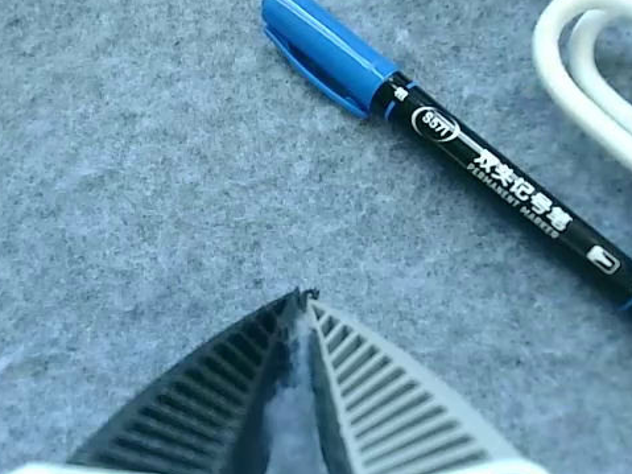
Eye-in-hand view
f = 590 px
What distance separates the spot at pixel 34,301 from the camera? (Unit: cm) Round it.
16 cm
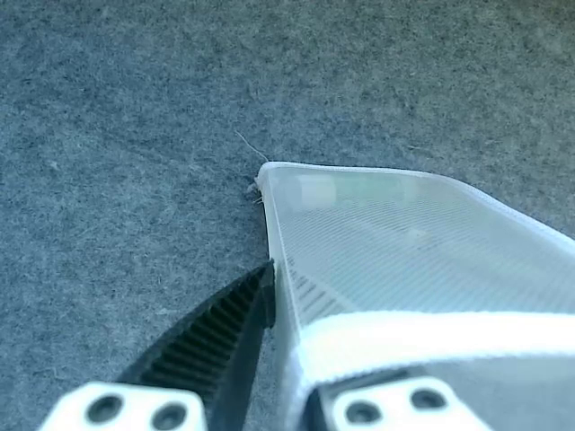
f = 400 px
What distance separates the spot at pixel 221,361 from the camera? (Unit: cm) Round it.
9 cm
